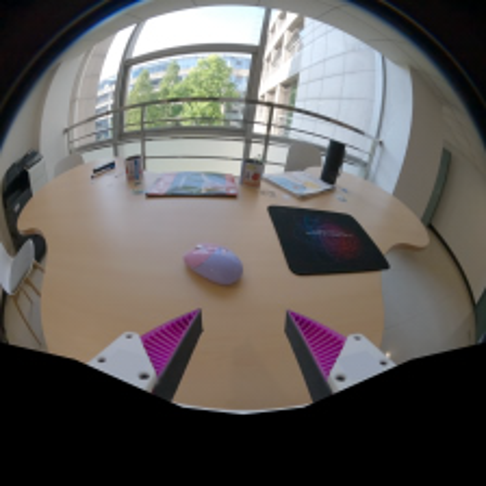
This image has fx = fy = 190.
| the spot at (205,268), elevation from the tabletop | 2 cm |
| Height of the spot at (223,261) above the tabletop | 3 cm |
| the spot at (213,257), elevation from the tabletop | 4 cm |
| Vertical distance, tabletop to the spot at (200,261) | 3 cm |
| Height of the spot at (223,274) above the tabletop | 2 cm |
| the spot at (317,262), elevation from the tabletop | 0 cm |
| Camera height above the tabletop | 24 cm |
